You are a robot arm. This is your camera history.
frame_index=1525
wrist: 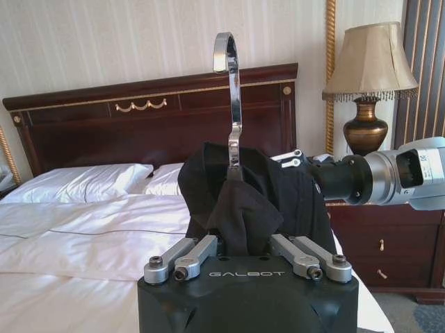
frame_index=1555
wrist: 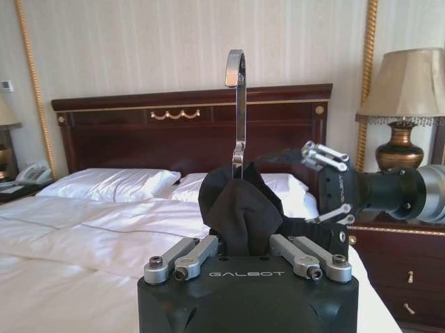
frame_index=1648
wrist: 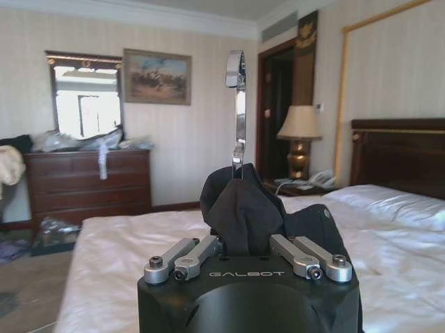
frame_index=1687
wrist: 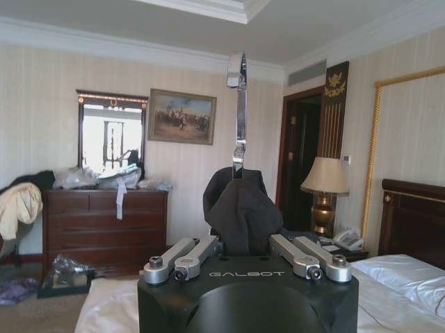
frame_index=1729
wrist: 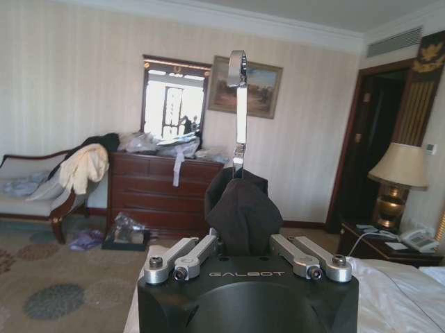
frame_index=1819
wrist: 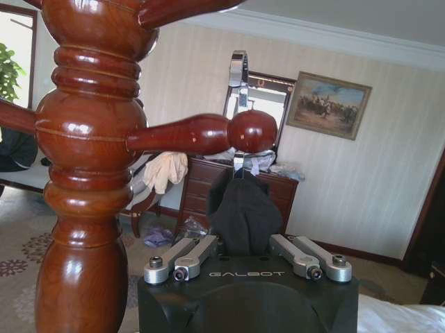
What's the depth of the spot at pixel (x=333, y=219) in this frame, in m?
Approx. 3.36 meters
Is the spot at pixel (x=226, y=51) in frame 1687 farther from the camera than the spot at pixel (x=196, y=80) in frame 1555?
Yes
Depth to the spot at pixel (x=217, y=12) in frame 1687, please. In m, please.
Approx. 2.39 meters
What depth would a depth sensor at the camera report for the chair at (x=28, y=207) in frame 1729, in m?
Approx. 2.47 meters
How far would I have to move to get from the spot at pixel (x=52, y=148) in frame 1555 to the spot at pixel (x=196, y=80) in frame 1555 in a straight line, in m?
Approx. 1.37 meters
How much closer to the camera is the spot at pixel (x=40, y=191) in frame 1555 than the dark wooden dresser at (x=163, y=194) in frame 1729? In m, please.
0.99 meters
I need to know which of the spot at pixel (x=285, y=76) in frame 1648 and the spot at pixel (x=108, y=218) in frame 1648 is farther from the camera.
The spot at pixel (x=285, y=76) in frame 1648
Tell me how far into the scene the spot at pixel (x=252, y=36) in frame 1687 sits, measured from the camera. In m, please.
Approx. 2.81 meters
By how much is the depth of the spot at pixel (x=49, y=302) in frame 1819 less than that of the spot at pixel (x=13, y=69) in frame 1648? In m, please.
2.56 meters
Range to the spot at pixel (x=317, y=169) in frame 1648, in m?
Approx. 2.86 meters
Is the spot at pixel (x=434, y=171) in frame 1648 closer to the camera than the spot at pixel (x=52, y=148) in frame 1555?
Yes
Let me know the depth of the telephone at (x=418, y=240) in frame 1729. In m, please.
Approx. 2.02 meters
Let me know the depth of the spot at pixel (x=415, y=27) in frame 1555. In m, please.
Approx. 1.42 meters
